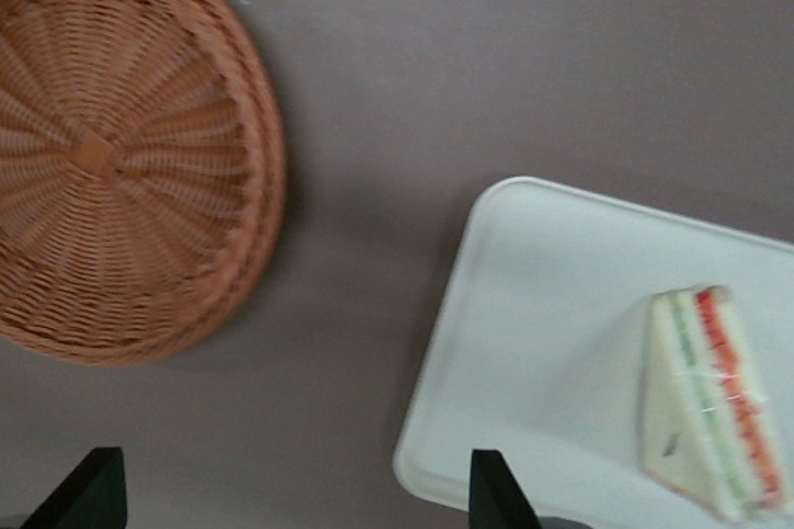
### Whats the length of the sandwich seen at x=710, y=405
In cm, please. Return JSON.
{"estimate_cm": 14.6}

